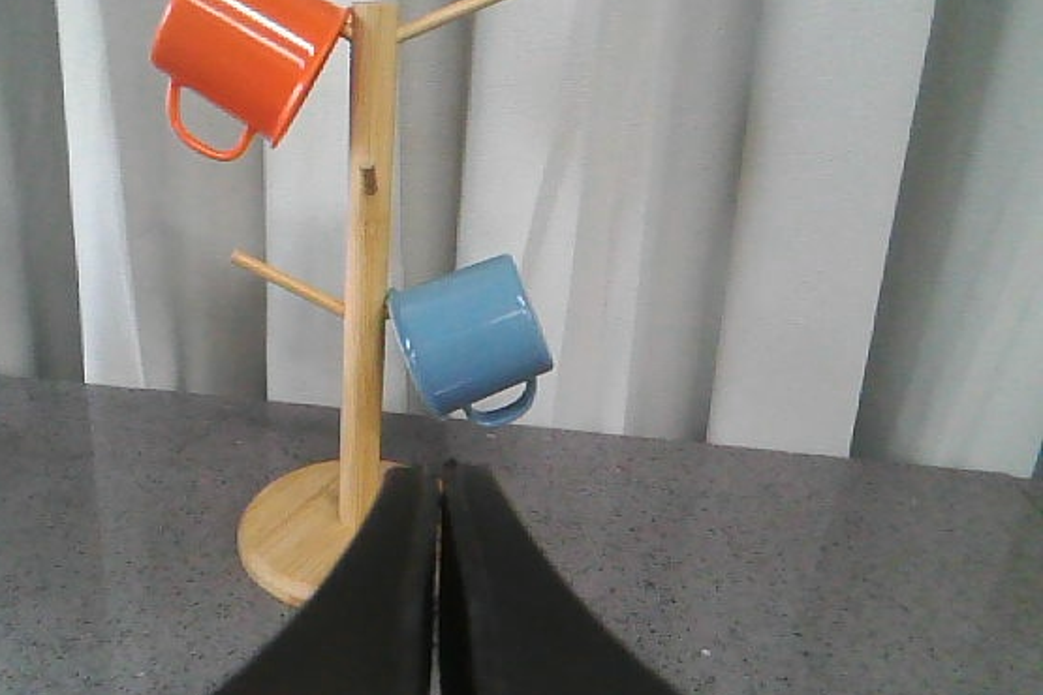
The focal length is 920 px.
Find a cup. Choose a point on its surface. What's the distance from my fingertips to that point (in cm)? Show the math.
Where the fingertips would meet: pixel (459, 562), depth ≈ 11.7 cm
Cup: pixel (247, 38), depth ≈ 41.3 cm
Forward = object depth − fingertip depth = 41.3 − 11.7 = 29.6 cm
Right of the fingertips ≈ -8.7 cm
Down from the fingertips ≈ -15.2 cm
Total distance = √(forward² + right² + down²) = √(29.6² + (-8.7)² + (-15.2)²) = 34.4 cm
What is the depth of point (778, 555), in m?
0.537
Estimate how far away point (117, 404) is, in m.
0.661
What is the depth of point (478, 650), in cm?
7.5
